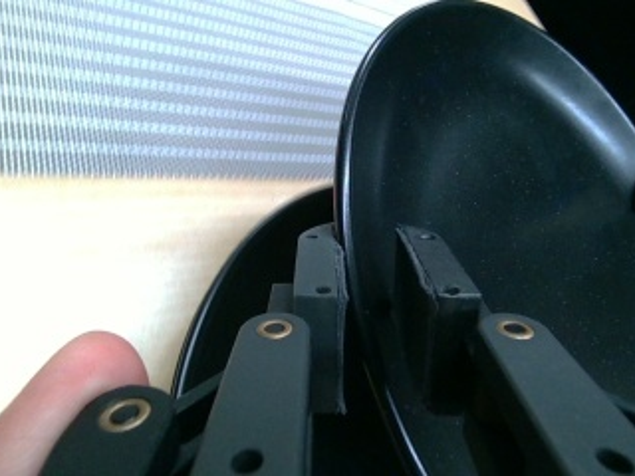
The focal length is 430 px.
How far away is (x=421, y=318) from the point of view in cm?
8.3

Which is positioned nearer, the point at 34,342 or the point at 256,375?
the point at 256,375

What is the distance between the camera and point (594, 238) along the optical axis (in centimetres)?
19.7

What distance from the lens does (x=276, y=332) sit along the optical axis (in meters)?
0.07

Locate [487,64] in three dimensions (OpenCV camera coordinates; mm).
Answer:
(77, -79, 193)

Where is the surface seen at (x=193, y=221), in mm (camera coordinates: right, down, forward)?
(-52, -7, 182)

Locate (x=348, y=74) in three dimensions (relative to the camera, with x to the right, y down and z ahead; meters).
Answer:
(0.021, -0.111, 0.290)

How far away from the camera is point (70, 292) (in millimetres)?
147

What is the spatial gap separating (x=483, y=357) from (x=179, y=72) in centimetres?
20.3

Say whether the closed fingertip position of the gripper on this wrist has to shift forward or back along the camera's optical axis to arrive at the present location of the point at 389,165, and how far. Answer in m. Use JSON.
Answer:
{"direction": "forward", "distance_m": 0.040}

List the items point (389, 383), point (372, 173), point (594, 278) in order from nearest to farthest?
point (389, 383) → point (372, 173) → point (594, 278)

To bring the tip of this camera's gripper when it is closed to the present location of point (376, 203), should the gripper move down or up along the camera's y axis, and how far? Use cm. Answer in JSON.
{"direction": "up", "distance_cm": 1.9}

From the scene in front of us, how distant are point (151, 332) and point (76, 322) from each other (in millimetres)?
24

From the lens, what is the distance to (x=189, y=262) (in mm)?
173

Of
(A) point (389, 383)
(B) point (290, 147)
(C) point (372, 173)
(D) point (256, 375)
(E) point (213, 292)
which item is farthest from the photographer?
(B) point (290, 147)

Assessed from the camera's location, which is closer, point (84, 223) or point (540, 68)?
point (84, 223)

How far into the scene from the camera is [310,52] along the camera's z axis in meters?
0.28

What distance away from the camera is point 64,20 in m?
0.20

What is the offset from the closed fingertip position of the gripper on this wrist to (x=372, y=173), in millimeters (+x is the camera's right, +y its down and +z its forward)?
(5, -29, 28)

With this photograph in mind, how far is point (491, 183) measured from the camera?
186 millimetres

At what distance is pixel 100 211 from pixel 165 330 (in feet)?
0.17

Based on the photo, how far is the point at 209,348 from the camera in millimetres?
101

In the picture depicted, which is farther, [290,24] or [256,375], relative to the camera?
[290,24]

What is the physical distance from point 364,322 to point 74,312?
0.347ft

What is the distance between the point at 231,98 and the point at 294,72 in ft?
0.18

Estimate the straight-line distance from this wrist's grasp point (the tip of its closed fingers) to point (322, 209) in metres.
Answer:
0.06

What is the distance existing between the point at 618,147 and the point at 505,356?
204 mm
